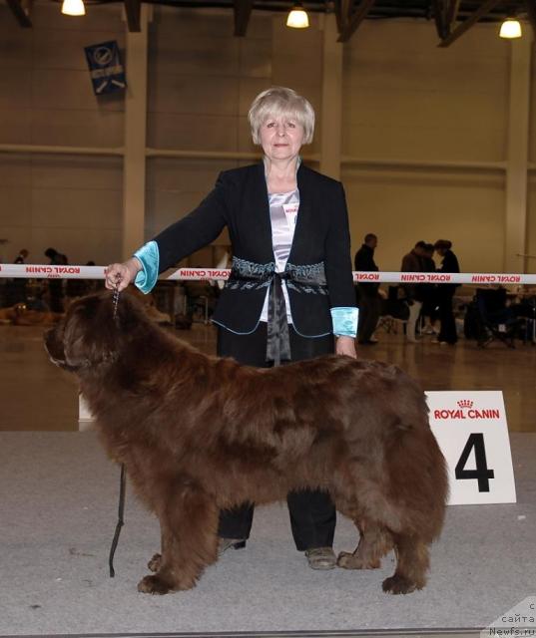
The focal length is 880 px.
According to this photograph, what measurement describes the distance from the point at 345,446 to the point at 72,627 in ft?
3.59

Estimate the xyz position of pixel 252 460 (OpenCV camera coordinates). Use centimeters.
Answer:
(-6, 50, 307)

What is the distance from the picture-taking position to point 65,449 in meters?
5.87

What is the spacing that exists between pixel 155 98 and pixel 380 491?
17.8 m

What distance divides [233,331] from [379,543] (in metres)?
1.05

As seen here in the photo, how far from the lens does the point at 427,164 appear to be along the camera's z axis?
20.4 meters

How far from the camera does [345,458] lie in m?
3.07

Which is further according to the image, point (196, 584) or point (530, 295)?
point (530, 295)

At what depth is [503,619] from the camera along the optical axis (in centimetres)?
297

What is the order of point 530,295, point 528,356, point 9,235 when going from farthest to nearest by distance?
point 9,235
point 530,295
point 528,356

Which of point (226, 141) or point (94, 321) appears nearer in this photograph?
point (94, 321)

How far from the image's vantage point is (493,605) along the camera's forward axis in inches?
123

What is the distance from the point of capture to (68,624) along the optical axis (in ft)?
9.50

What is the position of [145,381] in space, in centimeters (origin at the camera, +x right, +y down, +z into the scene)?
(-44, 22, 314)

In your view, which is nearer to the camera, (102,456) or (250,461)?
(250,461)

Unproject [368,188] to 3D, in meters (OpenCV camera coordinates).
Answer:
(2.35, -3.04, 20.42)

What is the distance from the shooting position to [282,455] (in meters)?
3.05

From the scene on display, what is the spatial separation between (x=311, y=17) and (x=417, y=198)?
4.79 metres

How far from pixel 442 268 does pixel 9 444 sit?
10.5 m

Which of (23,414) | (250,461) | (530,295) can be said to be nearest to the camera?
(250,461)

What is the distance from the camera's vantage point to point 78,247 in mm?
20156

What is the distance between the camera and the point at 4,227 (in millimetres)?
19984

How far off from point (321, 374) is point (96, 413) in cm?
84
